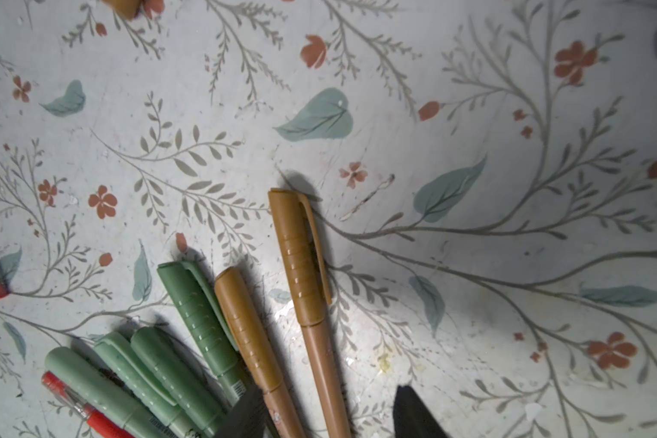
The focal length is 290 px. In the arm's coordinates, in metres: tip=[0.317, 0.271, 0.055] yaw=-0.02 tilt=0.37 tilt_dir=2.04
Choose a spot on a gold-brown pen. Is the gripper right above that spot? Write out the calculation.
Gold-brown pen: at (291, 208)
Spot straight below the gripper: (352, 339)
Error right in the image ≈ -0.025 m
Error up in the image ≈ 0.059 m
Image right, in the arm's axes = (cos(yaw), sin(yaw)) = (cos(-0.02), sin(-0.02)) = (1.000, -0.020)
Image up, in the arm's axes = (-sin(yaw), cos(yaw)) = (0.020, 1.000)
Move = error right · image right + error up · image up = -0.025 · (1.000, -0.020) + 0.059 · (0.020, 1.000) = (-0.024, 0.059) m
New position = tip + move = (0.317, 0.271) + (-0.024, 0.059) = (0.293, 0.330) m
Distance to move = √((-0.024)² + 0.059²) = 0.064 m
Lined up (within 0.02 m)? 0.064 ≥ 0.02, so no
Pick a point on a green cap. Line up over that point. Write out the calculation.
Green cap: at (190, 291)
Spot straight below the gripper: (352, 339)
Error right in the image ≈ -0.078 m
Error up in the image ≈ 0.020 m
Image right, in the arm's axes = (cos(yaw), sin(yaw)) = (cos(-0.02), sin(-0.02)) = (1.000, -0.020)
Image up, in the arm's axes = (-sin(yaw), cos(yaw)) = (0.020, 1.000)
Move = error right · image right + error up · image up = -0.078 · (1.000, -0.020) + 0.020 · (0.020, 1.000) = (-0.078, 0.022) m
New position = tip + move = (0.317, 0.271) + (-0.078, 0.022) = (0.239, 0.293) m
Distance to move = √((-0.078)² + 0.022²) = 0.081 m
Lined up already (within 0.02 m)? 0.081 ≥ 0.02, so no
